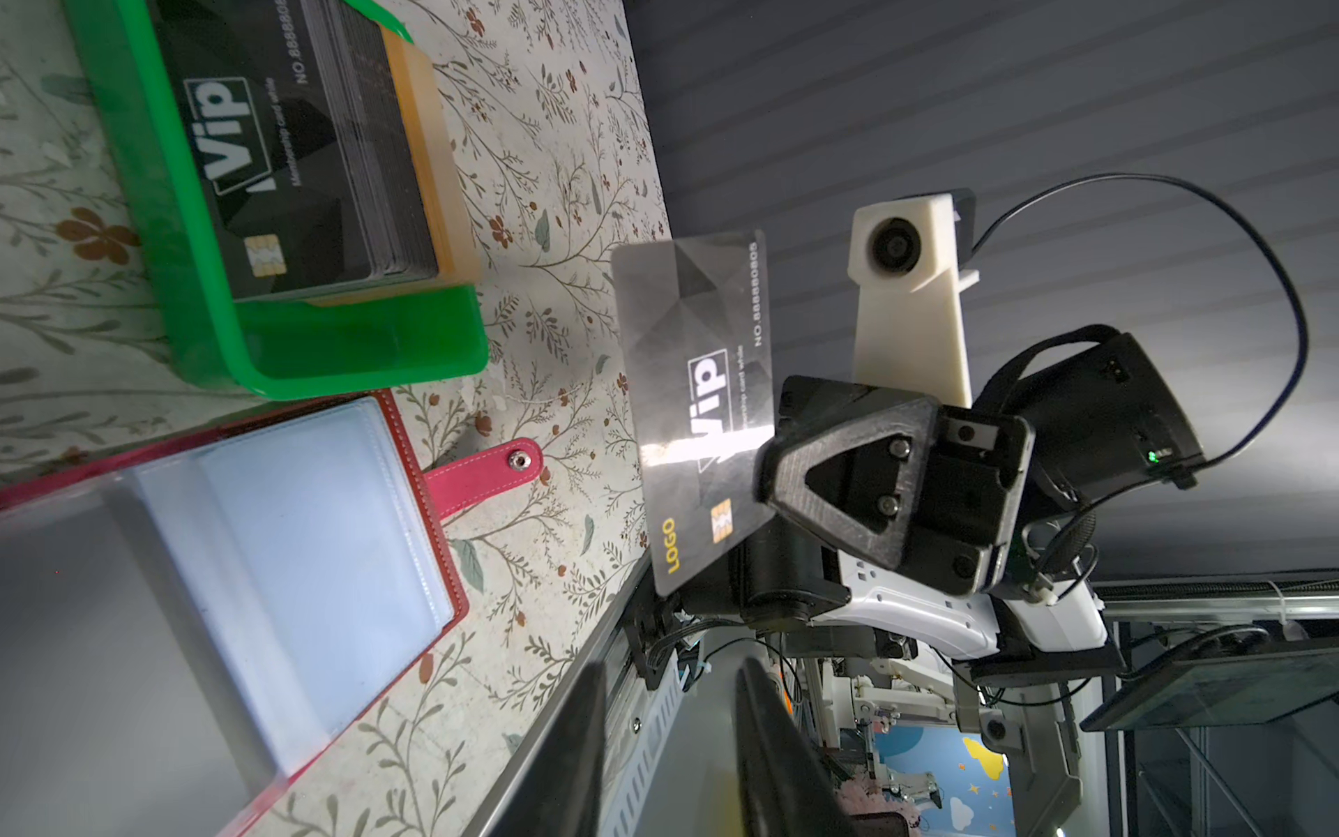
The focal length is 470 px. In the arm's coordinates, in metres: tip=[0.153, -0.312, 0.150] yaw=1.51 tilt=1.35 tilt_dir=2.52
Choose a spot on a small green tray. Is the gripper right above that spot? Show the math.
Small green tray: pixel (295, 350)
Where the gripper would land: (259, 698)
Error right in the image ≈ -0.025 m (measured parallel to the ground, though from here the point appears right of the landing spot)
Error up in the image ≈ 0.100 m
Image right, in the arm's axes = (cos(yaw), sin(yaw)) = (cos(1.51), sin(1.51)) = (0.061, 0.998)
Image up, in the arm's axes = (-sin(yaw), cos(yaw)) = (-0.998, 0.061)
Move = error right * image right + error up * image up = -0.025 * (0.061, 0.998) + 0.100 * (-0.998, 0.061) = (-0.101, -0.019) m
Goal = tip + move = (0.153, -0.312) + (-0.101, -0.019) = (0.052, -0.331) m
Distance to move = sqrt((-0.101)^2 + (-0.019)^2) = 0.103 m
Lined up (within 0.02 m)? 0.103 >= 0.02, so no
